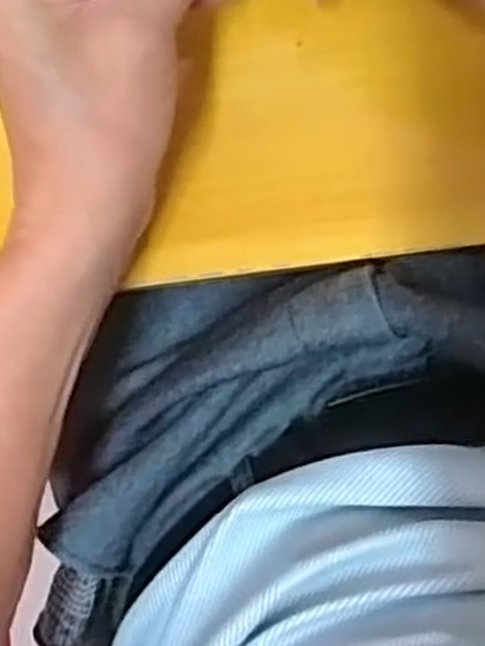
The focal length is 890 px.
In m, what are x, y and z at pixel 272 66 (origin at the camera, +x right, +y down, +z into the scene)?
(0.012, -0.106, 0.362)

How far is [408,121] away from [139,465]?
0.587 feet

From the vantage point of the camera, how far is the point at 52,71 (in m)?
0.29

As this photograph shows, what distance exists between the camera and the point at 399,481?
330 mm

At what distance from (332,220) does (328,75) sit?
6.0 cm

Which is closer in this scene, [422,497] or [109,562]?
[422,497]

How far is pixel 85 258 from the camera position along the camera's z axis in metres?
0.30

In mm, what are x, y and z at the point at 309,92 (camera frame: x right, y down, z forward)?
(27, -95, 361)

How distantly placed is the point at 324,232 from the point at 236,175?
0.141 ft

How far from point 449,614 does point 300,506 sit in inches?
2.59

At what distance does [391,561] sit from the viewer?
311 millimetres

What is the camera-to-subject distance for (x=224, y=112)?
14.20 inches

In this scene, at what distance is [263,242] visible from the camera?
0.36m

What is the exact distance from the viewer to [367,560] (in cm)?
31.6

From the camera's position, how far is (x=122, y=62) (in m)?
0.29

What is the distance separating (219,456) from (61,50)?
0.610 feet

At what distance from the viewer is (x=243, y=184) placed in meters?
0.36

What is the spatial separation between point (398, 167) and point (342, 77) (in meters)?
0.04

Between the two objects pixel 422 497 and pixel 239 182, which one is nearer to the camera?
pixel 422 497

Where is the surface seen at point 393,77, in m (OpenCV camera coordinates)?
(0.061, -0.100, 0.359)
